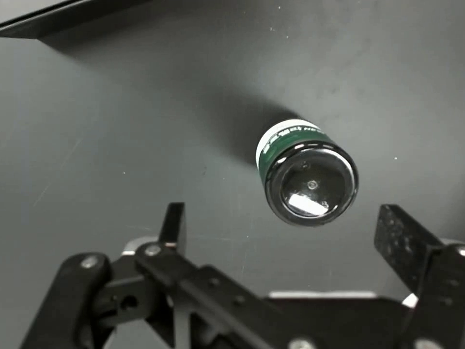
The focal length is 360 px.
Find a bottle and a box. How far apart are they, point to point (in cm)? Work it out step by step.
Bottle: at (306, 167), depth ~ 23.3 cm
Box: at (11, 18), depth ~ 24.6 cm
Difference in the image plane ~ 22.5 cm
Depth difference = 24.6 - 23.3 = 1.3 cm
Straight-line distance = sqrt(difference in the image plane**2 + depth difference**2) = sqrt(22.5**2 + 1.3**2) = 22.5 cm
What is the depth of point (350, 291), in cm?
40.6
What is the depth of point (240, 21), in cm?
31.3
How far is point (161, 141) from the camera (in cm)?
35.1
